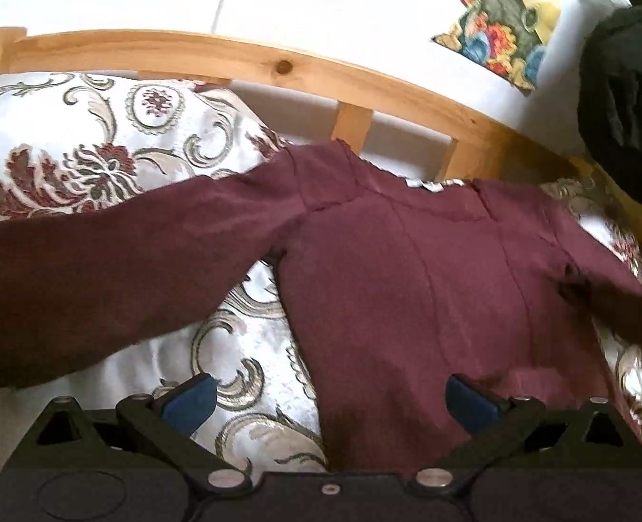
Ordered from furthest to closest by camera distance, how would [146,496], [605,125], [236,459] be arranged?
[605,125], [236,459], [146,496]

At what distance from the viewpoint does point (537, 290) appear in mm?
336

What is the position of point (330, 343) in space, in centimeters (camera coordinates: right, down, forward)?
(0.6, 5.5, 23.3)

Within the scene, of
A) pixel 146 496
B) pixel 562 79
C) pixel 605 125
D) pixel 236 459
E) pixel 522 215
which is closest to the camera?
pixel 146 496

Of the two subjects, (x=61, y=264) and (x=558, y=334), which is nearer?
(x=61, y=264)

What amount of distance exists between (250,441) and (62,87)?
1.066ft

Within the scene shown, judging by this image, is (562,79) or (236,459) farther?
(562,79)

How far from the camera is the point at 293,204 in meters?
0.330

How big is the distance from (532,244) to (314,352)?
1.061 feet

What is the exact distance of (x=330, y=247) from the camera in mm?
300

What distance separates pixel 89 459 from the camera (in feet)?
0.179

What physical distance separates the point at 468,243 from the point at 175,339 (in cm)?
30.9

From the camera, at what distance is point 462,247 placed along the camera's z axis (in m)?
0.360

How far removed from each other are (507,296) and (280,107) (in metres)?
0.336

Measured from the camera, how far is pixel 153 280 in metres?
0.215

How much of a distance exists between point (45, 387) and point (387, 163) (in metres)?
0.469

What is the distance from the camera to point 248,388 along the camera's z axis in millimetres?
205

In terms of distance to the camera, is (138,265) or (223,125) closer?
(138,265)

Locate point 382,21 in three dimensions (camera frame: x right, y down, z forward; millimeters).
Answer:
(81, -336, 407)

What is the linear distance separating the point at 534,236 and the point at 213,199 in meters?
0.379

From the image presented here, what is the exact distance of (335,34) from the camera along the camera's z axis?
408mm

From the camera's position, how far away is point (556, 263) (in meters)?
0.366

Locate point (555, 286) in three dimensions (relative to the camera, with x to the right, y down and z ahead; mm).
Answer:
(273, 25, 346)
